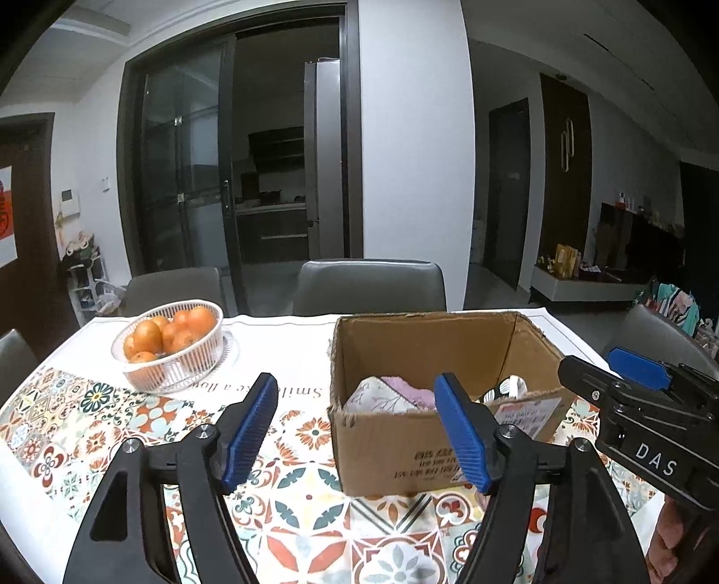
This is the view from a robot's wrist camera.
The estimated depth of the spot at (124,310) from the camera is four feet.
The scene depth at the spot at (236,127) is nine feet.
For the spot at (494,296) versus the spot at (493,250), closer to the camera is the spot at (494,296).
Subtracting the depth of the spot at (488,448) from that of the spot at (497,283) gives nine feet.
The spot at (484,95) sits eight feet from the camera.
The distance of the spot at (236,127) from the spot at (124,310) is about nine feet.
Straight-line distance, the spot at (493,250) to the spot at (484,95): seven feet.
